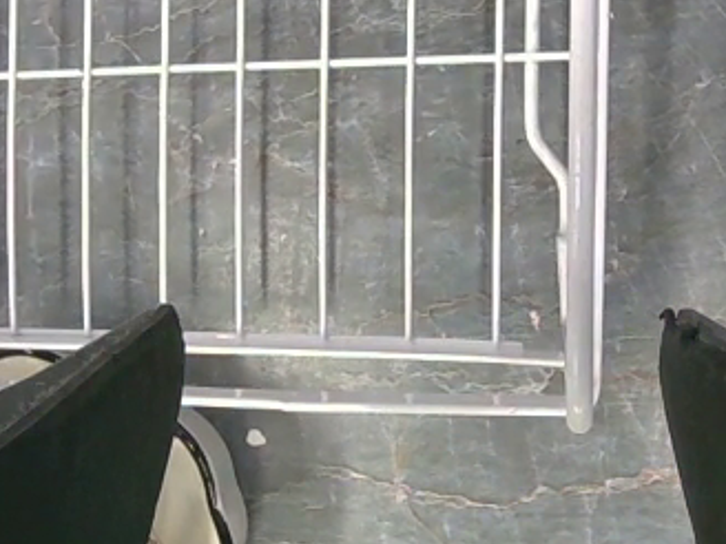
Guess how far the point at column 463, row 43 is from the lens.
29.4 centimetres.
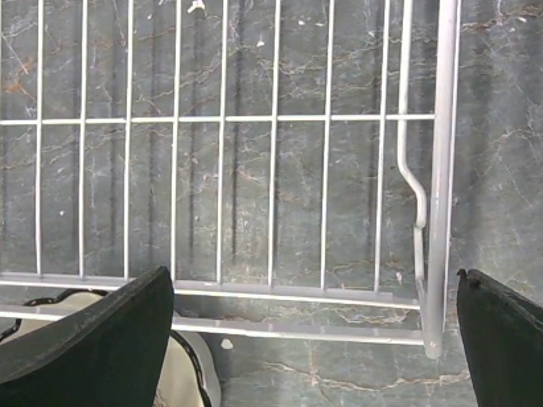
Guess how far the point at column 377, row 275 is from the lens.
25.8 centimetres.
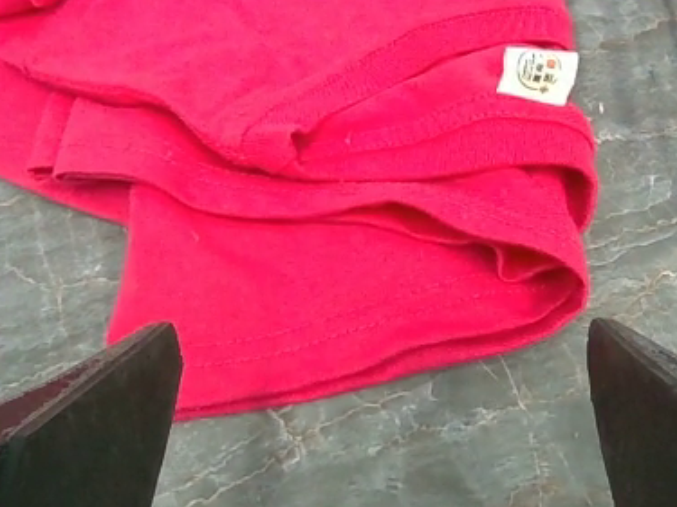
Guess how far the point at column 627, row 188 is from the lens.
24.8 centimetres.
